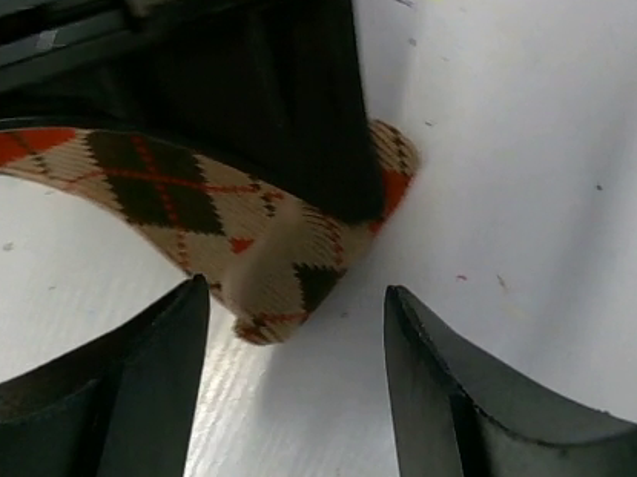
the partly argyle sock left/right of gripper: left
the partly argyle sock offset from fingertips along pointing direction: 1.6 in
